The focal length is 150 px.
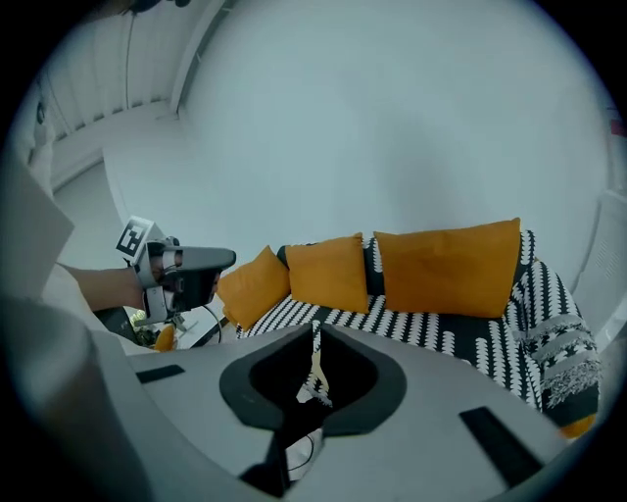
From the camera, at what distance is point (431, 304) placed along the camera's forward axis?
0.464 meters

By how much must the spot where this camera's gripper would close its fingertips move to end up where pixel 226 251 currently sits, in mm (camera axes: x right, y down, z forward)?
(-129, -52, 103)

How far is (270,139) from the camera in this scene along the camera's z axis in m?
0.780

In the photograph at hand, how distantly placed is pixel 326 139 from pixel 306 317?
36.91 inches

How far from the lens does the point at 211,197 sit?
4.902 ft

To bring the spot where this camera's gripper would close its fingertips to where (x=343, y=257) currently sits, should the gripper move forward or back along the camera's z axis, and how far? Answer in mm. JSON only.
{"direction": "forward", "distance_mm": 583}

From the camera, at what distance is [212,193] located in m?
1.603

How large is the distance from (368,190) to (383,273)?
376 mm

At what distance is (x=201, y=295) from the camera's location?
207 millimetres

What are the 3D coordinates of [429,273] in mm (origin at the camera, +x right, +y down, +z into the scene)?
(388, 75, 428)

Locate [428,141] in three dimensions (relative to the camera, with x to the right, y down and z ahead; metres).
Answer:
(0.423, -0.408, 0.396)

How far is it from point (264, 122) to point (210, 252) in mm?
994

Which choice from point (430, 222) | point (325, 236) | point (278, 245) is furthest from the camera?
point (278, 245)

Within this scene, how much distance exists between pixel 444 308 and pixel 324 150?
0.866 meters

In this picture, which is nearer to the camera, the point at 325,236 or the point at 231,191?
the point at 325,236

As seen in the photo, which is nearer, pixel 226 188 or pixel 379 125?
pixel 379 125

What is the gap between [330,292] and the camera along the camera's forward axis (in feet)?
2.506

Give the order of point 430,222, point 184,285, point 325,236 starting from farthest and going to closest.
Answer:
1. point 325,236
2. point 430,222
3. point 184,285

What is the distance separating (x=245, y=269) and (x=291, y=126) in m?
0.932

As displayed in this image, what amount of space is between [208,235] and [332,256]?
1.508 m

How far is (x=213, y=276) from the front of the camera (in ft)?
0.701

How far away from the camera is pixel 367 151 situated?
547 millimetres

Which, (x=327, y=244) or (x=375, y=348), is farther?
(x=327, y=244)

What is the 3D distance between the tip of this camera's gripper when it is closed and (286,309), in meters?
0.897

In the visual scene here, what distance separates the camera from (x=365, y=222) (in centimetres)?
72.2

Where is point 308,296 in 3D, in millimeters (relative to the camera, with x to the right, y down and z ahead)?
(-42, 276, 872)

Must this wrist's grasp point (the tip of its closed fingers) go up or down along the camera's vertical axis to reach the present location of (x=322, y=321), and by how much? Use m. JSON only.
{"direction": "down", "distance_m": 0.314}
